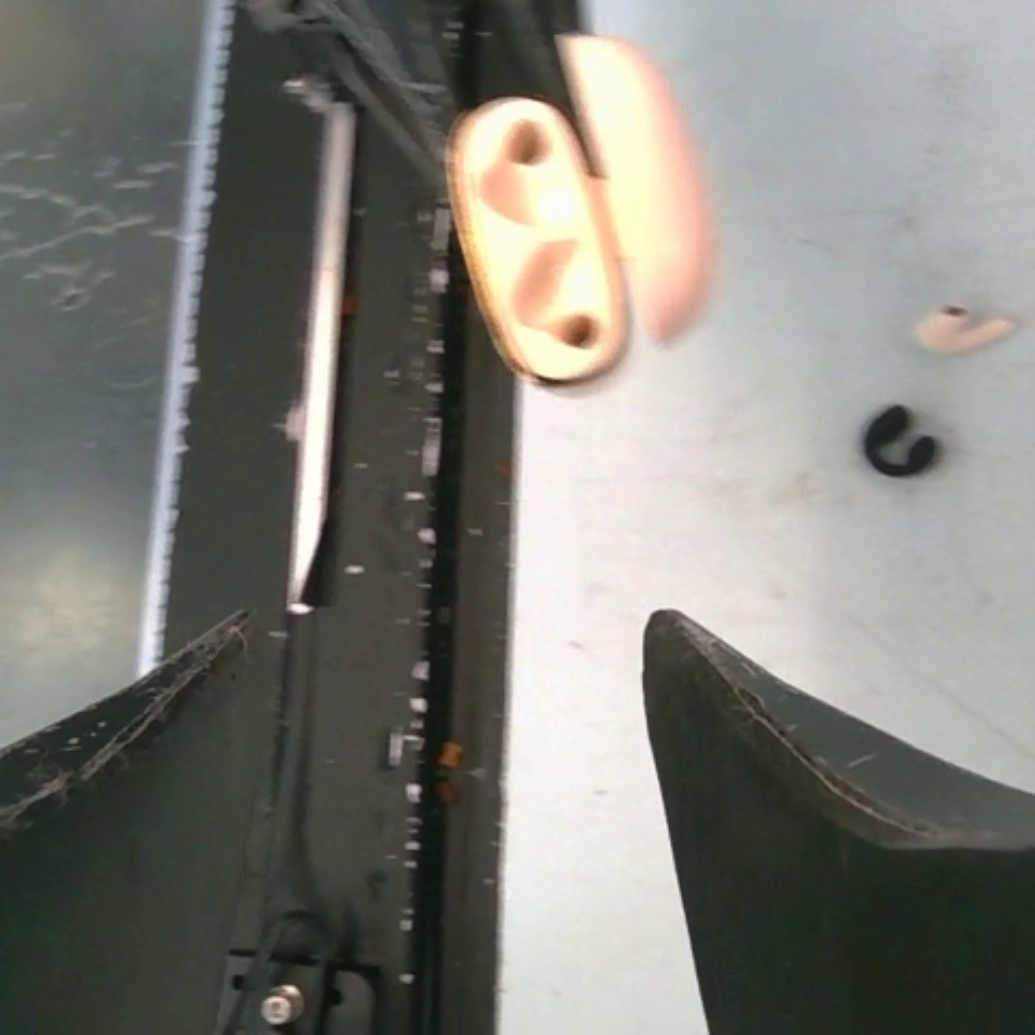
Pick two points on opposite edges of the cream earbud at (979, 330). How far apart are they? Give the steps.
Actual span: about 3.5 cm
Endpoints: (915, 330), (1014, 330)
Span in the image = 1014 - 915 = 99 px
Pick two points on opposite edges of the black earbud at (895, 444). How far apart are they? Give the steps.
Actual span: about 2.5 cm
Endpoints: (872, 419), (922, 473)
Span in the image = sqrt((922 - 872)^2 + (473 - 419)^2) = 74 px
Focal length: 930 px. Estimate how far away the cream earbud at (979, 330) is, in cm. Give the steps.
Depth = focal length * actual span / span in the image = 930 * 3.5 / 99 = 32.9 cm
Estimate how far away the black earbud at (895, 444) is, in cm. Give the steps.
Depth = focal length * actual span / span in the image = 930 * 2.5 / 74 = 31.4 cm
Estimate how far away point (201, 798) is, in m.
0.108
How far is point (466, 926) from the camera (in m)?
0.350
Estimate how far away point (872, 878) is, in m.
0.065
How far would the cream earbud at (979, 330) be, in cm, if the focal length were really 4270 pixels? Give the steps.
Depth = focal length * actual span / span in the image = 4270 * 3.5 / 99 = 151.0 cm
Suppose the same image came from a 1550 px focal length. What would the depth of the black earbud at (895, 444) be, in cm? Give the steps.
Depth = focal length * actual span / span in the image = 1550 * 2.5 / 74 = 52.4 cm
